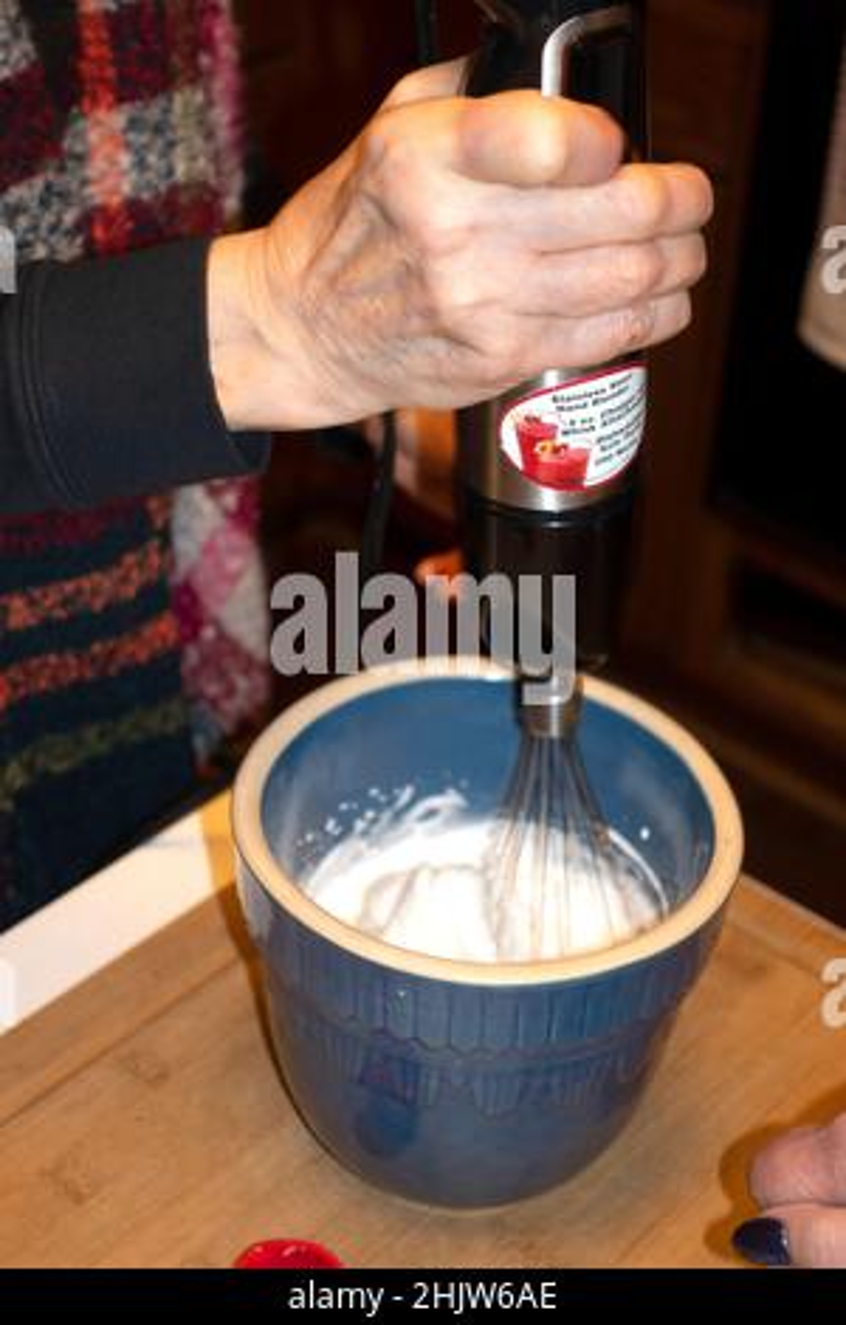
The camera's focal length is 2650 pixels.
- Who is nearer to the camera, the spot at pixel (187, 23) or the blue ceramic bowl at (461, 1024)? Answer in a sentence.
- Of the spot at pixel (187, 23) and the blue ceramic bowl at (461, 1024), the camera is closer to the blue ceramic bowl at (461, 1024).
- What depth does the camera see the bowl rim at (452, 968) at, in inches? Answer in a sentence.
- From where the picture was taken, the bowl rim at (452, 968) is about 33.0 inches away.
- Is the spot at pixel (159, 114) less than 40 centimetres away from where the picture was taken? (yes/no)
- no
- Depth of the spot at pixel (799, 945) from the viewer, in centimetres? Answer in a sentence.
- From the viewpoint of this photo, the spot at pixel (799, 945) is 101.6 centimetres away.
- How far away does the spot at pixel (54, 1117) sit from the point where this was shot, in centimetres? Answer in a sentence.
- In this image, the depth of the spot at pixel (54, 1117) is roughly 94.2 centimetres.
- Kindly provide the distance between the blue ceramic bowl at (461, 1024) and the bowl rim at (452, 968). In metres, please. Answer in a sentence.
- Measured point to point, the blue ceramic bowl at (461, 1024) and the bowl rim at (452, 968) are 0.020 metres apart.
